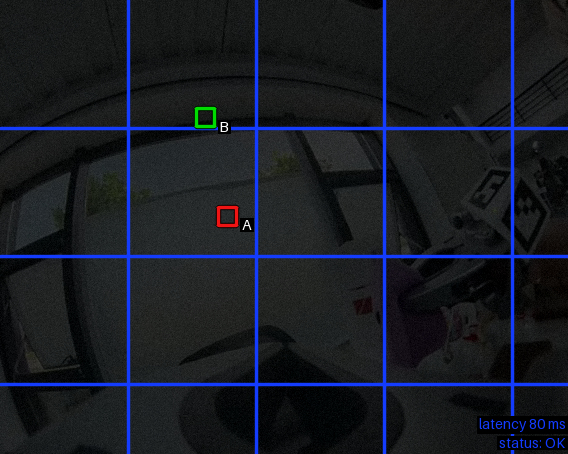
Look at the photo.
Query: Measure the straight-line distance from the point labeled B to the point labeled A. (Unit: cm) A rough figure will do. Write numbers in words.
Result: eighty-three centimetres
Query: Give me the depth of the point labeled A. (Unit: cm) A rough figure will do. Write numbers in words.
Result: one hundred twelve centimetres
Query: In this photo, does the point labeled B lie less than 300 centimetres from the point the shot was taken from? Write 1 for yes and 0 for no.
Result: 1
